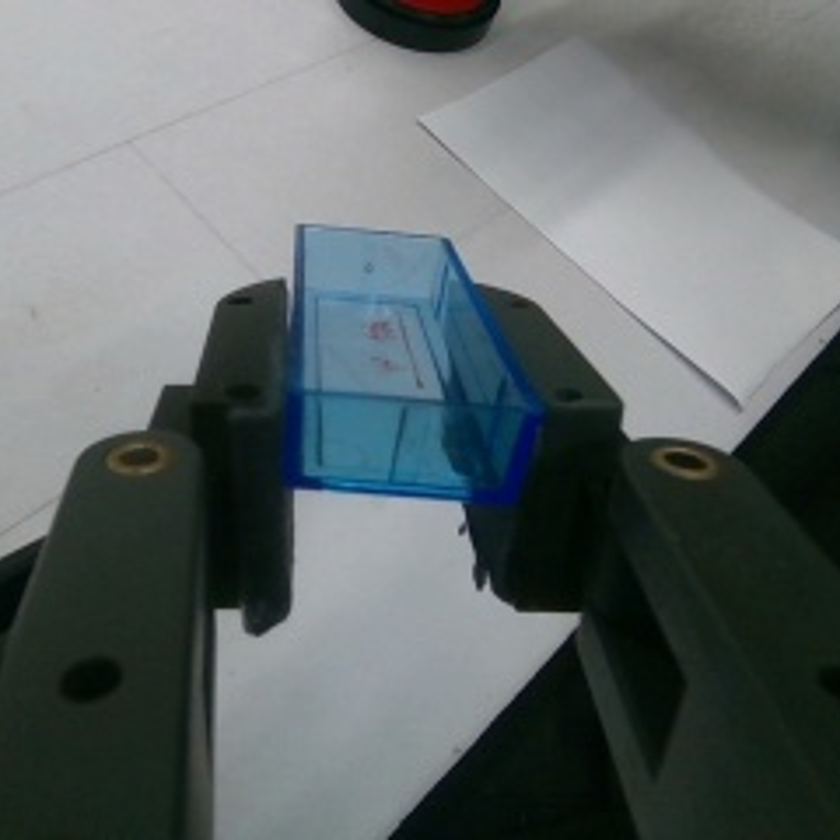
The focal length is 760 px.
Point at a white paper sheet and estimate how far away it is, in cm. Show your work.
Position in the image: (719, 267)
Edges: (505, 81), (805, 333)
Size in the image = sqrt((805 - 505)**2 + (333 - 81)**2) = 392 px
Actual size ~ 14.6 cm
Distance = focal length * actual size / size in the image = 760 * 14.6 / 392 = 28.3 cm
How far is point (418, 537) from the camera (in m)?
0.195
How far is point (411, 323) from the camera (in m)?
0.117
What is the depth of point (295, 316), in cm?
10.9
